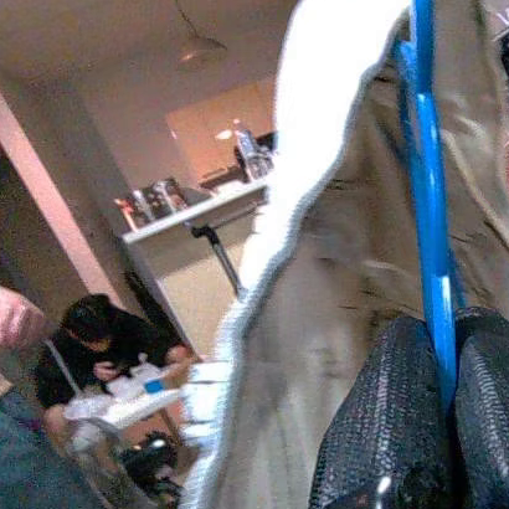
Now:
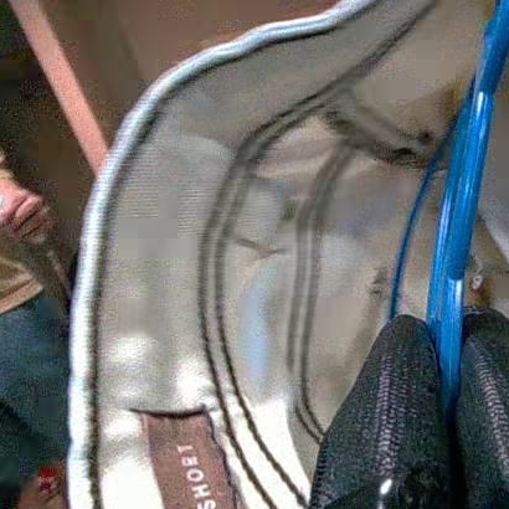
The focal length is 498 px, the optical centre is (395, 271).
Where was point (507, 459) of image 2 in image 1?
on the gripper
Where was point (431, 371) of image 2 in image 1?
on the gripper
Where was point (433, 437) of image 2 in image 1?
on the gripper
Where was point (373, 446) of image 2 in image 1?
on the gripper
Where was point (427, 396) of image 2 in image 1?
on the gripper
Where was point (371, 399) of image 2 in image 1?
on the gripper
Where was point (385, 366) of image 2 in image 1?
on the gripper
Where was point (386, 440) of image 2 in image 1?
on the gripper
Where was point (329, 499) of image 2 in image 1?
on the gripper
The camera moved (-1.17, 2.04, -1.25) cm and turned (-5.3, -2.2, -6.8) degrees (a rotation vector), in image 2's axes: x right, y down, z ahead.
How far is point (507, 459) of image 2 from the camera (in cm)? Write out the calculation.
Match in image 1: it moves with the camera, so can't triangulate
Depth by eye ≈ 6.0 cm
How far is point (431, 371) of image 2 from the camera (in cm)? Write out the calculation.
Match in image 1: it moves with the camera, so can't triangulate
Depth by eye ≈ 7.2 cm
